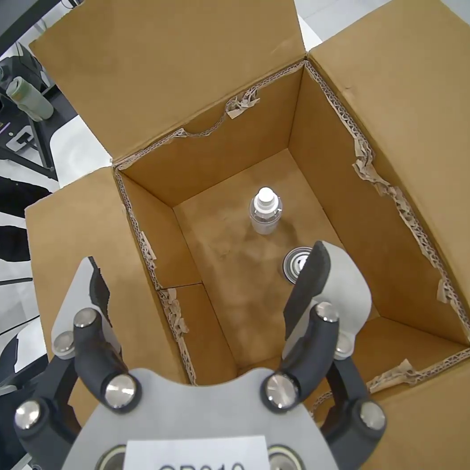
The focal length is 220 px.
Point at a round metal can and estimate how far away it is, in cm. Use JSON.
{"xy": [293, 266], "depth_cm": 24.2}
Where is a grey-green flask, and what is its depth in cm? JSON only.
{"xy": [28, 100], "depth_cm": 74.8}
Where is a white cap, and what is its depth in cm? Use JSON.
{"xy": [266, 199], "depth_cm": 23.5}
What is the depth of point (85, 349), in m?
0.071
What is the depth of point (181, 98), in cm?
21.6
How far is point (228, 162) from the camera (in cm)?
33.0
